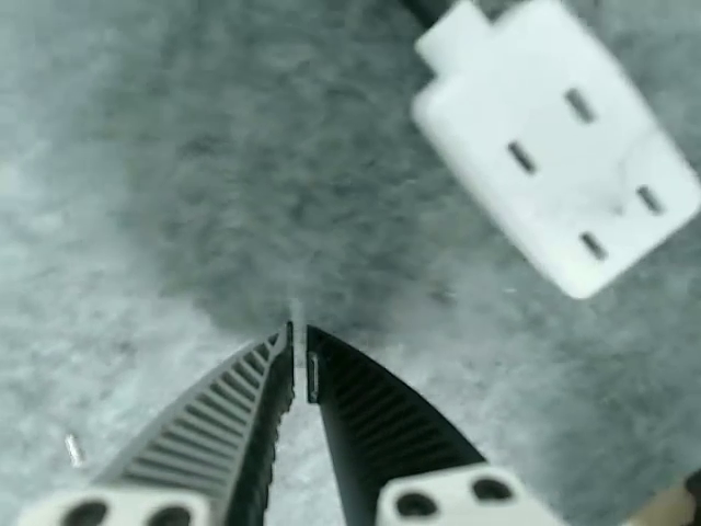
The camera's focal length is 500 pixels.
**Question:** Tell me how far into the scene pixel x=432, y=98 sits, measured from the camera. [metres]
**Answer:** 0.082 m or so.

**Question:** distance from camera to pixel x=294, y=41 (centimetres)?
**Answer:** The camera is 8.8 cm from pixel x=294, y=41.

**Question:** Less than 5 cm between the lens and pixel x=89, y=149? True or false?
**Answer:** False

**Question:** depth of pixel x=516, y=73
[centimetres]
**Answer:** That's 7.7 cm.

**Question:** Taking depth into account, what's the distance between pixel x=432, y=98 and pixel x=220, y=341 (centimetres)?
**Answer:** Straight line: 6.7 cm.

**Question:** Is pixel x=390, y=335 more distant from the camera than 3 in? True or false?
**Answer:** True

